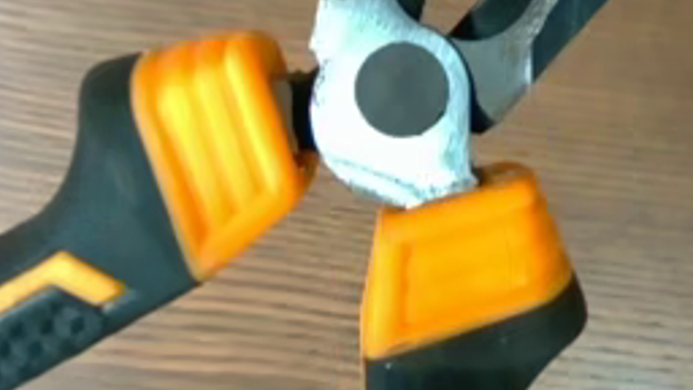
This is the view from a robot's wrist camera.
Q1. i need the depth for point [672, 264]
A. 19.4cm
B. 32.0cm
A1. A

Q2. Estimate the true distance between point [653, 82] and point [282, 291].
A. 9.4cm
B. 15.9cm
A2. A

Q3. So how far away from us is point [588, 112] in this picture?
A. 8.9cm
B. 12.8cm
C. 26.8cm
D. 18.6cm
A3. D

